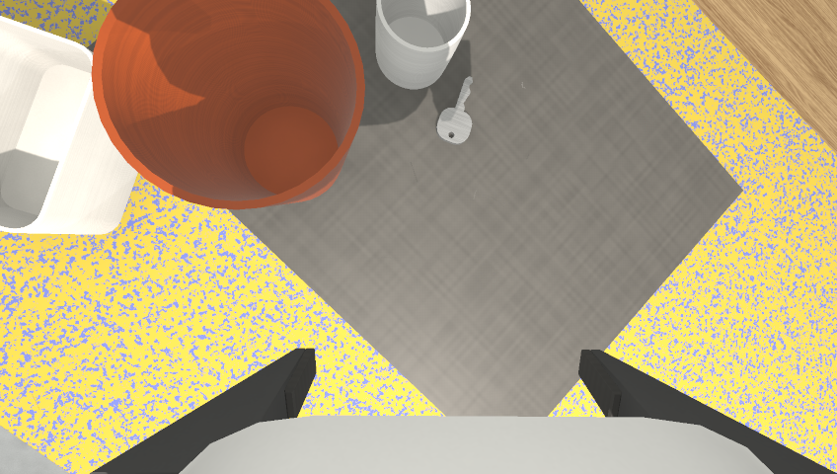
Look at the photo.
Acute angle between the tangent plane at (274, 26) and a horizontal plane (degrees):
83 deg
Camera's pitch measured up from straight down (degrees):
8 deg
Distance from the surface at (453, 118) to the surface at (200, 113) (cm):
14.7 centimeters
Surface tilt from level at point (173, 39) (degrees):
83 deg
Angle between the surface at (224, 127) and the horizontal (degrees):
83 deg
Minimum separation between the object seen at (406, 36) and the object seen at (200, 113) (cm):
3.9 centimeters
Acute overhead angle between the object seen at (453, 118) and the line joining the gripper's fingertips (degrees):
72 deg
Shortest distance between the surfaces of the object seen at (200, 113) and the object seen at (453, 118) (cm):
6.2 centimeters
